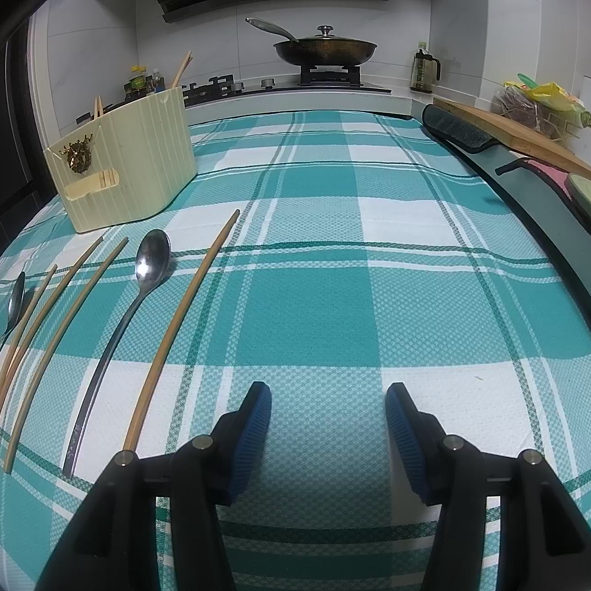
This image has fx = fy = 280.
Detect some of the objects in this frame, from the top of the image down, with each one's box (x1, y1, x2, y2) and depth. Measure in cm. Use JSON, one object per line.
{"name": "gas stove", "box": [183, 66, 391, 107], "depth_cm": 61.4}
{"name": "cream plastic utensil holder", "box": [44, 87, 197, 233], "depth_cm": 18.9}
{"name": "metal spoon", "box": [62, 229, 171, 477], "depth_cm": 16.2}

